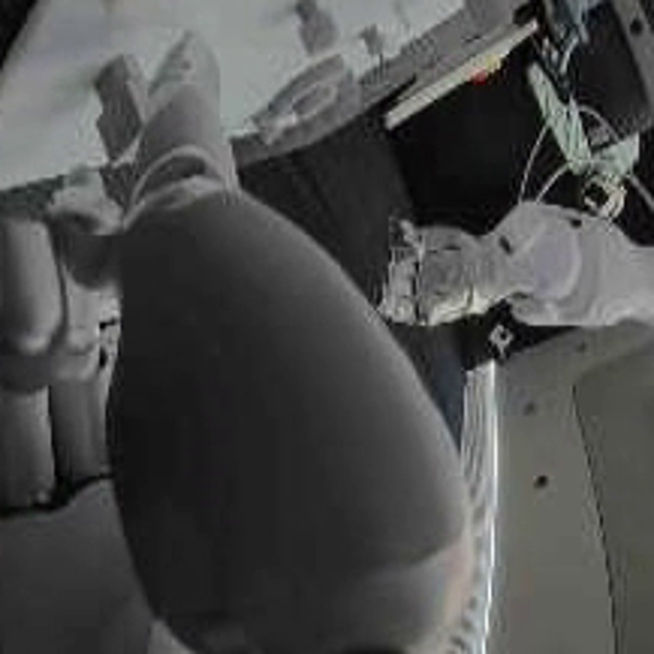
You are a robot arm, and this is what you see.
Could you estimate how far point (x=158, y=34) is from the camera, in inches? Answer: 4.2 inches from the camera.
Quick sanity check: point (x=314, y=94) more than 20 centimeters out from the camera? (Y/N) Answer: Y
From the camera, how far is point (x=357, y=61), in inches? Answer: Its depth is about 13.0 inches.
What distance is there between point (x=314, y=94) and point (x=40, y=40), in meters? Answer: Approximately 0.224 meters.
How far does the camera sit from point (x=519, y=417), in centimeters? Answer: It's about 260.8 centimeters away.
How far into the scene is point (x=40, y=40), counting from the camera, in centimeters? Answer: Around 7.4 centimeters.
